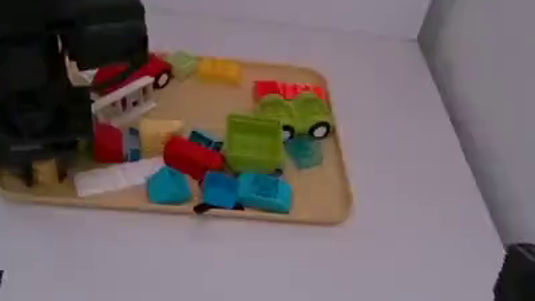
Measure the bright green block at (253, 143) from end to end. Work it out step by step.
True span ≈ 6.6 cm
Edge pixels: (224, 143), (282, 143)
Apparent span = 282 - 224 = 58 px
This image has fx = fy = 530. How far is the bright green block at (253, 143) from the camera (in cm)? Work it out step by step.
Depth = focal length × true span / apparent span = 530 × 6.6 / 58 = 60.3 cm
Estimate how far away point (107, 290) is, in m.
0.467
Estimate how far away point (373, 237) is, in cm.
55.4
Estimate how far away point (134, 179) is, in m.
0.555
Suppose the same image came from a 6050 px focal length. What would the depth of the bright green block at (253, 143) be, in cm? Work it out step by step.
Depth = focal length × true span / apparent span = 6050 × 6.6 / 58 = 688.4 cm
